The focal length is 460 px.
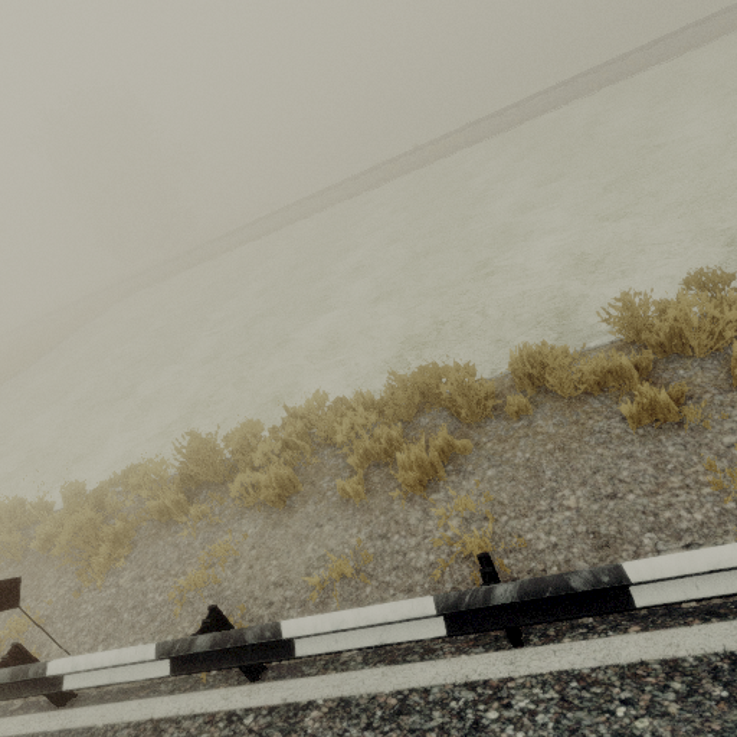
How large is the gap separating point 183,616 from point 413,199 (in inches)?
888

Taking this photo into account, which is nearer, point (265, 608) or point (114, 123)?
point (265, 608)

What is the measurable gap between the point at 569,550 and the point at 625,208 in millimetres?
9771

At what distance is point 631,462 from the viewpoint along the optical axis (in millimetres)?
4193

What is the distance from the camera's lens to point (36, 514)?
7236 millimetres

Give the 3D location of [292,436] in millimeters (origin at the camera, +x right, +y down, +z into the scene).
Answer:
(-1048, 914, 6226)

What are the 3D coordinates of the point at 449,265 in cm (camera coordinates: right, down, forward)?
(208, -272, 1216)

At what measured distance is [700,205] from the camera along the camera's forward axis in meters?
9.46

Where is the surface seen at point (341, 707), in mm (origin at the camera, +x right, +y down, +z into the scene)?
(-193, 2254, 3160)

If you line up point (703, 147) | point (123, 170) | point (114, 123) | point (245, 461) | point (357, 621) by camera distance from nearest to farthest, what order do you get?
point (357, 621)
point (245, 461)
point (703, 147)
point (114, 123)
point (123, 170)

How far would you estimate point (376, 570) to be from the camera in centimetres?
420

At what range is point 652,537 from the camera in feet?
11.7

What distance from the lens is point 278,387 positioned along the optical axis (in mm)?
9801

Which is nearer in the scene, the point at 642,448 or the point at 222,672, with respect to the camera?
the point at 222,672

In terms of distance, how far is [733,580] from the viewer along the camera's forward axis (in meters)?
2.46

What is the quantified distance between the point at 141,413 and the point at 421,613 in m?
11.0

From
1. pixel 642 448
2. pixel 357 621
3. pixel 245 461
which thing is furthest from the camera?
pixel 245 461

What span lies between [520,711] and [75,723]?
11.8 ft

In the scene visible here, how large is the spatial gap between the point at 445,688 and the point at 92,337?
26.9 m

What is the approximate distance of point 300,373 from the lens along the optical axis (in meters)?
9.99

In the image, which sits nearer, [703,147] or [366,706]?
[366,706]

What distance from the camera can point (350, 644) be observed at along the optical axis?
291 cm
